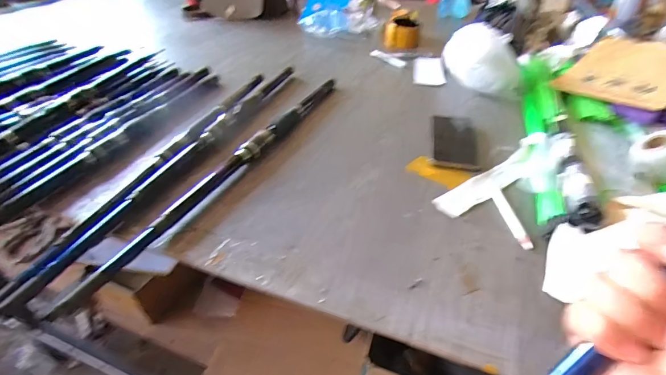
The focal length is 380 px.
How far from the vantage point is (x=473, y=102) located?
2.480 feet

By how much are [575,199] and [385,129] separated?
33.9cm

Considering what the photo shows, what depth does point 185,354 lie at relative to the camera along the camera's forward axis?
108.5 cm

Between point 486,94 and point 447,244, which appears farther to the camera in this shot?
point 486,94

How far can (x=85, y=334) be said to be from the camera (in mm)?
1188

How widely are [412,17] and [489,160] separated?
0.724 m

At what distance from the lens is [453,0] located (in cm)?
129.9

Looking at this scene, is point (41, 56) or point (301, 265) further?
point (41, 56)

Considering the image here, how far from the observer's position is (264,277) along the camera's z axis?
406mm

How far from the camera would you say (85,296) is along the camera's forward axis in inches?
44.56

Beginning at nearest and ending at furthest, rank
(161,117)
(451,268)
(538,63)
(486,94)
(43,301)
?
1. (451,268)
2. (161,117)
3. (486,94)
4. (538,63)
5. (43,301)

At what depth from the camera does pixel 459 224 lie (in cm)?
47.3

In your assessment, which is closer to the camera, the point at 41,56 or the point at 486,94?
the point at 486,94

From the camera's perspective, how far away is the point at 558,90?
72.7 cm

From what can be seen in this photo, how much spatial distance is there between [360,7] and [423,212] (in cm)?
86.3

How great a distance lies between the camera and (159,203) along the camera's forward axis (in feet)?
1.662

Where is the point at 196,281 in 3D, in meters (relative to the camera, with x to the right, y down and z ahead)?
(-0.393, 0.271, 1.089)

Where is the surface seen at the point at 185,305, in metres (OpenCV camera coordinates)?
(-0.420, 0.336, 1.083)

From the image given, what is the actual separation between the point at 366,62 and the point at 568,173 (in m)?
0.627

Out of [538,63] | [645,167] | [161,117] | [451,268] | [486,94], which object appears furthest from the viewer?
[538,63]

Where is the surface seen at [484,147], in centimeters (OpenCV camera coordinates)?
(24.5, -6.4, 61.4)

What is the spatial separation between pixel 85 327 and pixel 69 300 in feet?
0.468

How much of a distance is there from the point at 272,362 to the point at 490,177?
78.9 cm
